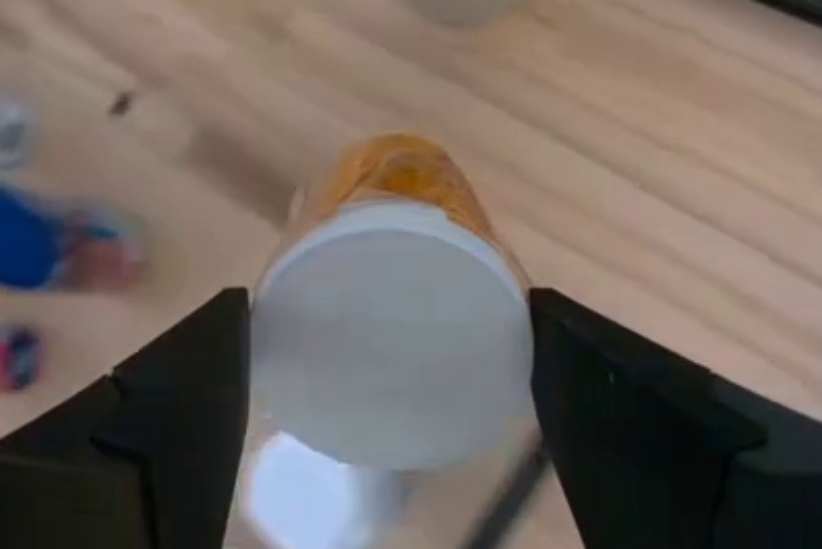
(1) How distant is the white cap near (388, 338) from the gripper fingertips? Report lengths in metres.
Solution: 0.004 m.
